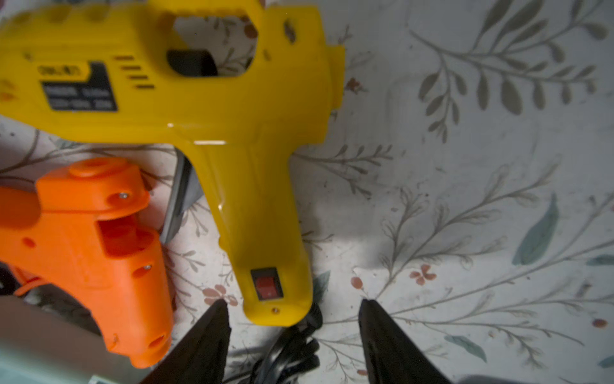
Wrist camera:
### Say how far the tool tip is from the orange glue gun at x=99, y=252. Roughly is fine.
My estimate: 9 centimeters.

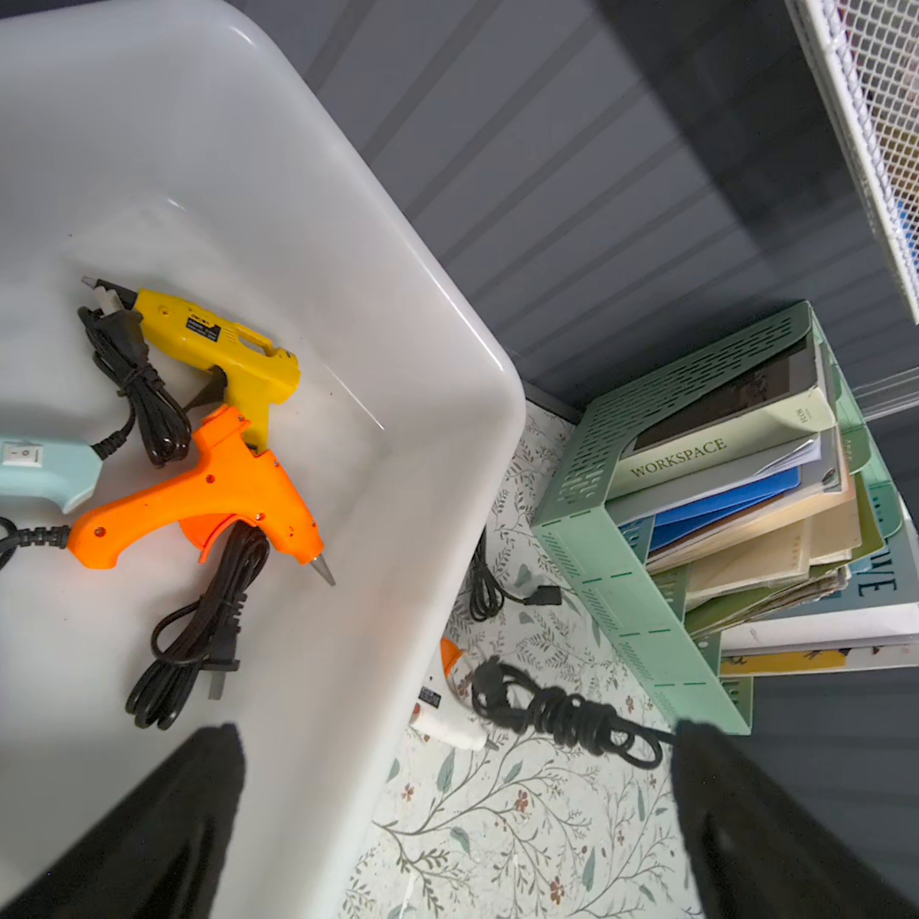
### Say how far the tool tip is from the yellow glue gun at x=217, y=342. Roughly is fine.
My estimate: 31 centimeters.

